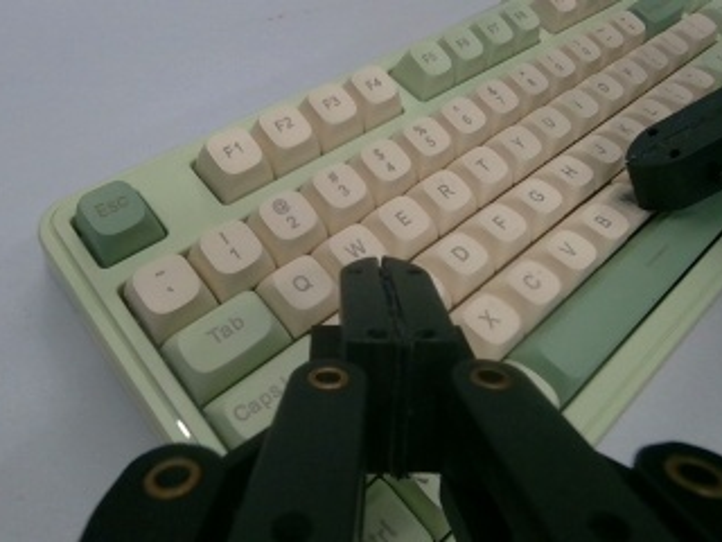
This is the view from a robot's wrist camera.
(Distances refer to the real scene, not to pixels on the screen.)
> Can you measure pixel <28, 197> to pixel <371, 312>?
15.5 cm
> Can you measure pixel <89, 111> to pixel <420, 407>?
19.4 cm
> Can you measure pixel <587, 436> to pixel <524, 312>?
3.4 cm
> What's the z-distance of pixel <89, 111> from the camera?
19.7 cm
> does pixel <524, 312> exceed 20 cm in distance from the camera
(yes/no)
No
